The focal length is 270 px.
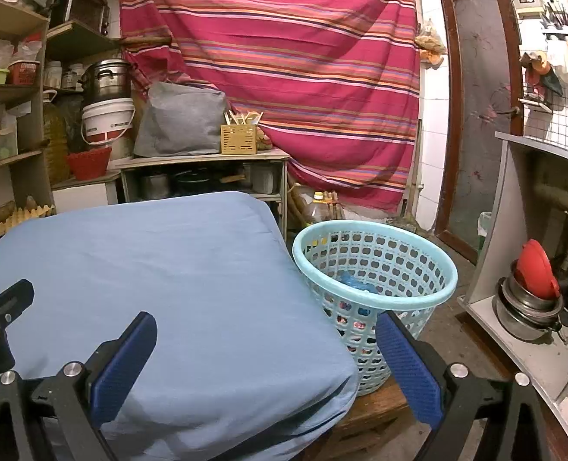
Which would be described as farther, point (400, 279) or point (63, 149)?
point (63, 149)

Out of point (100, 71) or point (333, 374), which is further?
point (100, 71)

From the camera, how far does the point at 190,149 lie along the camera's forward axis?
44.67 inches

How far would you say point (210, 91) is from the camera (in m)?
1.064

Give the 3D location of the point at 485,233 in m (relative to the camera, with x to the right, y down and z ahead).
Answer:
(0.843, 0.004, 0.874)

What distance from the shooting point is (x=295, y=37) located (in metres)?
1.208

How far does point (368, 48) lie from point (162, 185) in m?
1.465

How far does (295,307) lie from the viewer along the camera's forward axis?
28.9cm

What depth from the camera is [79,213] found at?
55.4 cm

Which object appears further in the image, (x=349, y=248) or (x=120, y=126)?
(x=120, y=126)

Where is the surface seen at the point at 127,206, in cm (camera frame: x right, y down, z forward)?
(-40.1, -6.7, 60.3)

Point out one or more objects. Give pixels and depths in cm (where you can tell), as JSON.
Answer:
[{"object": "low wooden stool", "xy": [367, 422], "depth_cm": 34.8}, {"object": "light blue perforated basket", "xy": [376, 293]}]

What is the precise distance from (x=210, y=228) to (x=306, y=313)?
0.920 ft

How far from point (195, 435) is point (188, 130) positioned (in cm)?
117.2

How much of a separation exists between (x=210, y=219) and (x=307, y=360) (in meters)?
0.381

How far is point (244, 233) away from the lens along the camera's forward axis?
0.467 meters

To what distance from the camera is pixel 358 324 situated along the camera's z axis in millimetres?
295

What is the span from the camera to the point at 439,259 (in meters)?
0.380
